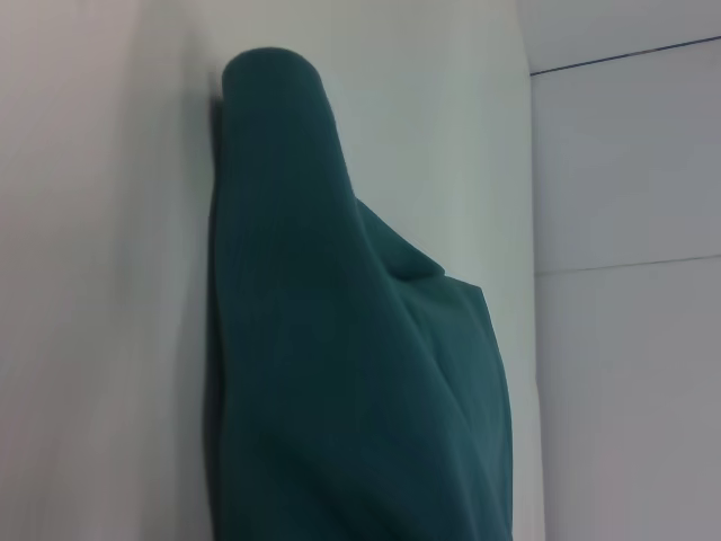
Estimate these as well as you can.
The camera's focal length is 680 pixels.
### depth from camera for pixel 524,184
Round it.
Approx. 1.02 meters

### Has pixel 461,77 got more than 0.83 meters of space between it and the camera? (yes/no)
No

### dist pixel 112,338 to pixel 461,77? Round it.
Approx. 0.53 meters

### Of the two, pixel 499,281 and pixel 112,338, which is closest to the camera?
Pixel 112,338

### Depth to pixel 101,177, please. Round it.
Approx. 0.16 meters

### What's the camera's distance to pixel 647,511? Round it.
Approx. 0.85 meters

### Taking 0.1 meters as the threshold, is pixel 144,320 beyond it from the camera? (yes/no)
Yes

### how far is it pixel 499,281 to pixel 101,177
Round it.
Approx. 0.60 meters

